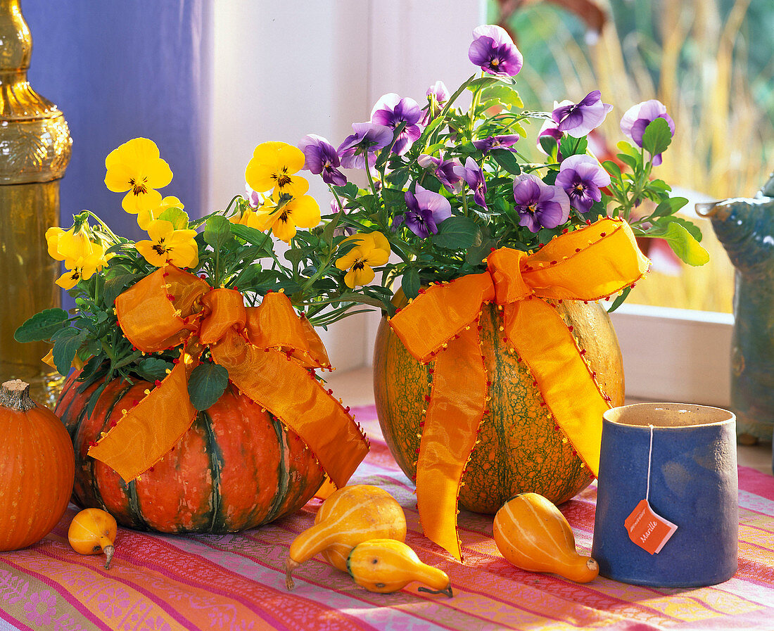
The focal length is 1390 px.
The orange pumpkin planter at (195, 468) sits 978 mm from the camera.
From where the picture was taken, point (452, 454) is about 994 mm away.
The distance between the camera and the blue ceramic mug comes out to 897 mm.
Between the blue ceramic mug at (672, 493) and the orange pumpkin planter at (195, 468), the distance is 327 mm.
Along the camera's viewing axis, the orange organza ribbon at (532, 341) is 992 mm out.
